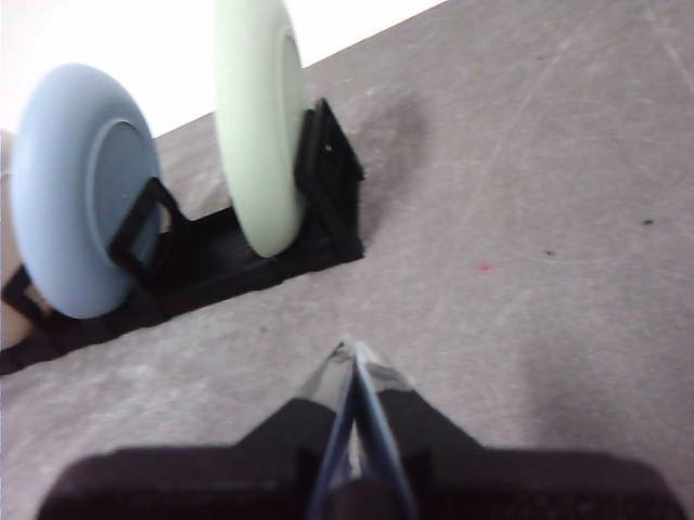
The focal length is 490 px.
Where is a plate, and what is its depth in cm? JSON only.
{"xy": [82, 154], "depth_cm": 32.8}
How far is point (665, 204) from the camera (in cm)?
27.3
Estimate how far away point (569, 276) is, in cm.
26.7
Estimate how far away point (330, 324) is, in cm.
32.3
